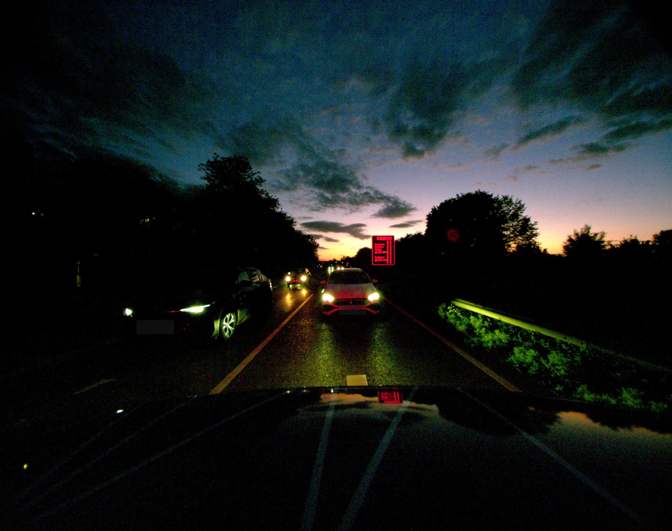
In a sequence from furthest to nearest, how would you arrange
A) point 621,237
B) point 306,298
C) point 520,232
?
point 621,237, point 520,232, point 306,298

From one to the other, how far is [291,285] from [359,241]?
10171mm

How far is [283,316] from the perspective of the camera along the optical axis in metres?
8.04

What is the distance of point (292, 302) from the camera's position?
11097mm

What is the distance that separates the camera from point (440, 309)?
21.0ft

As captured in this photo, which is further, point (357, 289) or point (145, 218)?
point (145, 218)

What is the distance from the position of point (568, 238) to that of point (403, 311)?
117 ft

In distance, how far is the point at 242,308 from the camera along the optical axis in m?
5.61

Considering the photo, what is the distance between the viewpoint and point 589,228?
27916mm

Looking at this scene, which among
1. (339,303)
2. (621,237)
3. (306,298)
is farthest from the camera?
(621,237)

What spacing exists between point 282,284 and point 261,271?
15565 millimetres

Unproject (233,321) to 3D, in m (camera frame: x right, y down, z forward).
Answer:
(-2.35, 1.21, 5.35)

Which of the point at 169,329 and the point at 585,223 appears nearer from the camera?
the point at 169,329

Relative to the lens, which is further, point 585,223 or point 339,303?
point 585,223

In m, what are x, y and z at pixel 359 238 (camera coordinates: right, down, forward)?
(2.51, -3.36, 26.56)

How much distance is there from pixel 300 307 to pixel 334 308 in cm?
333

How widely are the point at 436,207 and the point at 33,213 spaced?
150 feet

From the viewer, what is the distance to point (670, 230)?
55426 mm

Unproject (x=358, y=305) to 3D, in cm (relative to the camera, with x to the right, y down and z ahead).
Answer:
(62, 107, 684)

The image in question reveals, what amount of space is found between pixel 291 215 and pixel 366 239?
40102 millimetres

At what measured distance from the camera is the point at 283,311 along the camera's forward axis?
9.10m

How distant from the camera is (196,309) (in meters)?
4.41

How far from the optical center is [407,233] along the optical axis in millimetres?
58607
